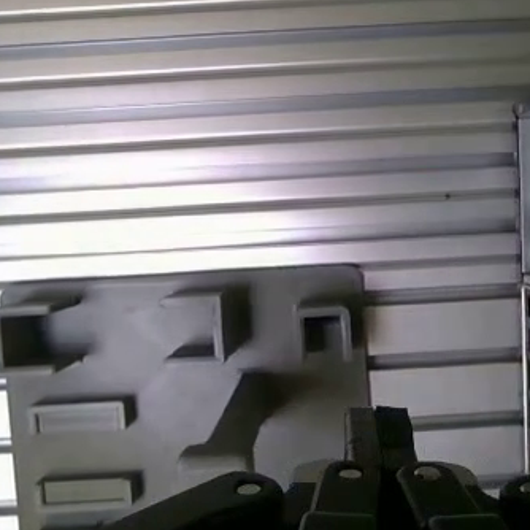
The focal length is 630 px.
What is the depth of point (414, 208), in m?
0.376
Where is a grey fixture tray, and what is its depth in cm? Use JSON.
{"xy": [154, 387], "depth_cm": 37.4}
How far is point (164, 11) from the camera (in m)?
0.370
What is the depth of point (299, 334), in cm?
33.5
